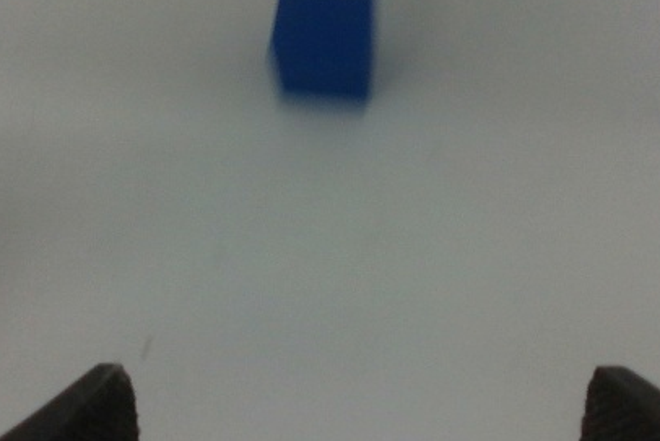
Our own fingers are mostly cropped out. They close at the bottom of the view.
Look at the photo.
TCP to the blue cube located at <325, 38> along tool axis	10.8 inches
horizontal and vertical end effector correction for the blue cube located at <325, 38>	0.1 inches left / 1.3 inches up
